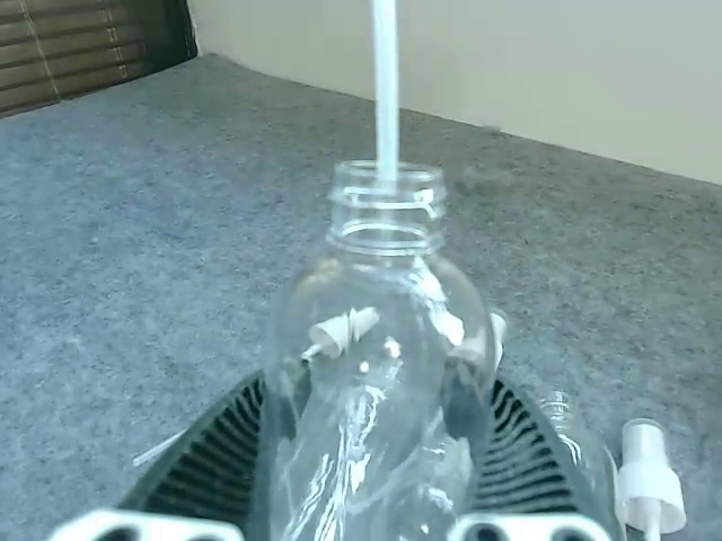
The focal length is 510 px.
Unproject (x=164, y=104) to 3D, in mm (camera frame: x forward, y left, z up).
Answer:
(563, 231, 184)

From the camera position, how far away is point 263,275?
0.325 meters

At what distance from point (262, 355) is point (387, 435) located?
0.182 meters

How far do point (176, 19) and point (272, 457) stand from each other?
712 mm

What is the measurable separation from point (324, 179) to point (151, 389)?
224mm

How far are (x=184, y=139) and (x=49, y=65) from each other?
0.841 feet

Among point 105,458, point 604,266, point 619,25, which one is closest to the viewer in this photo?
point 105,458

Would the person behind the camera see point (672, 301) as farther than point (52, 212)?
No

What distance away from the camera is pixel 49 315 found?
0.301 m

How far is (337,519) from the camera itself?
99 mm

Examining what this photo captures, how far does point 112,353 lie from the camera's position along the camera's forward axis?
0.276 meters

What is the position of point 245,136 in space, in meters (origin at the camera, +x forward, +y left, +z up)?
(0.491, 0.124, 0.129)

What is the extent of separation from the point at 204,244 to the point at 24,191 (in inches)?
7.47

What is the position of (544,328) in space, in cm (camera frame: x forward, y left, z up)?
(28.1, -9.4, -3.2)

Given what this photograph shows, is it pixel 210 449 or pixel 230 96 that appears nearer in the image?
pixel 210 449

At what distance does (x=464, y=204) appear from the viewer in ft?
1.262

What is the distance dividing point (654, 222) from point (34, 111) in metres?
0.630

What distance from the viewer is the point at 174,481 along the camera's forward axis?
0.274 ft

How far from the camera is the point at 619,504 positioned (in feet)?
0.630

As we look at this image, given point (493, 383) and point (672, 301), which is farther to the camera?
point (672, 301)

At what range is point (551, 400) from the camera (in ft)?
0.798

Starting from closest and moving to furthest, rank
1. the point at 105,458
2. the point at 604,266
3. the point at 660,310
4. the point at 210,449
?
the point at 210,449 → the point at 105,458 → the point at 660,310 → the point at 604,266

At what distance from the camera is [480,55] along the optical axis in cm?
45.8
